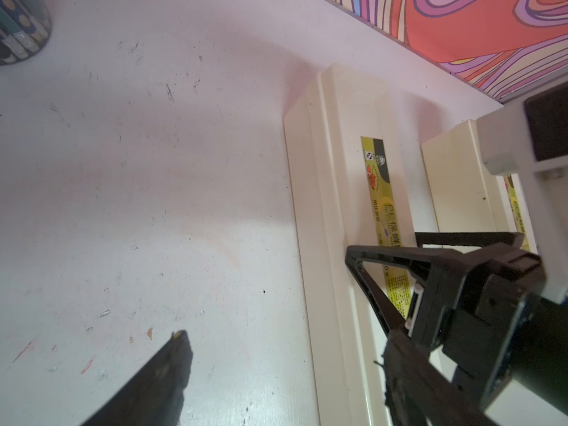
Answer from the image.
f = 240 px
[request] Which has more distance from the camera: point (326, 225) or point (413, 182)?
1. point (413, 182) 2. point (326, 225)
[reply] 1
